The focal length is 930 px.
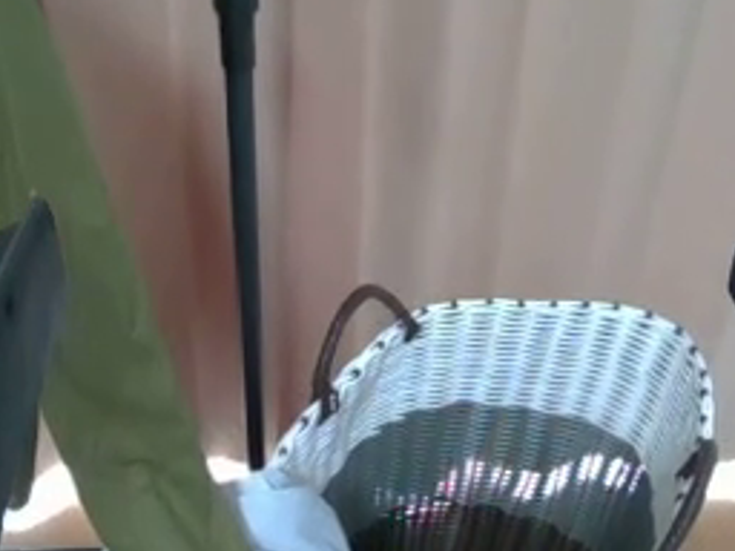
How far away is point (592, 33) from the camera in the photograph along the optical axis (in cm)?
93.9

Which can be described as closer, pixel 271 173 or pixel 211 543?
pixel 211 543

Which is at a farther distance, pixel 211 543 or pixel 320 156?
pixel 320 156

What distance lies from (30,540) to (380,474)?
1.529ft

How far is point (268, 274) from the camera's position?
105.6cm

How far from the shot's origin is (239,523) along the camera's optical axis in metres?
0.680

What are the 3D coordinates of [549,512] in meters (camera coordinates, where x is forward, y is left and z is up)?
(1.057, -0.204, -0.267)

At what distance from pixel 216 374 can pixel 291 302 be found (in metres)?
0.143

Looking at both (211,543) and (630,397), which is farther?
(630,397)

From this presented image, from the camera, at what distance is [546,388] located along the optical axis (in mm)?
1005

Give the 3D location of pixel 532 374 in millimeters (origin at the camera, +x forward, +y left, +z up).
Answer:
(1005, -175, -106)

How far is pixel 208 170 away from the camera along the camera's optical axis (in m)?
0.953

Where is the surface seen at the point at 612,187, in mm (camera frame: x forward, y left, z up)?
(1061, -274, 99)

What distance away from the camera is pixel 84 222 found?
558mm

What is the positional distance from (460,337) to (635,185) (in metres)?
0.271

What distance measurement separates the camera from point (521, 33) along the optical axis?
924 millimetres

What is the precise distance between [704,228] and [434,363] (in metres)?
0.372

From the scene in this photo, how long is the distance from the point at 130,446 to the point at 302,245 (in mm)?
436

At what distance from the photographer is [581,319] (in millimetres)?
957

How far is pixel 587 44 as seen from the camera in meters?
0.945

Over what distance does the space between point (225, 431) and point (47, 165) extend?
2.378 feet
